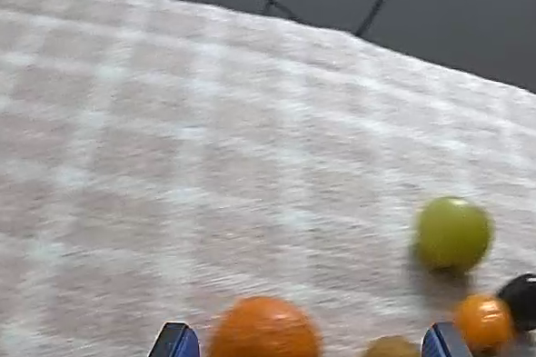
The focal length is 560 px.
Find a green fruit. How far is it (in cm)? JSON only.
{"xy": [455, 230], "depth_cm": 23.2}
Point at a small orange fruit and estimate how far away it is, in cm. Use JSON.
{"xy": [263, 349], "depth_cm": 15.6}
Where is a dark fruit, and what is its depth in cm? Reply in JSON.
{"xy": [526, 300], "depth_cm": 22.3}
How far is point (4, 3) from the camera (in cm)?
28.2
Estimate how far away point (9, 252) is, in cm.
18.1
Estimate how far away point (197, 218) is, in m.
0.22
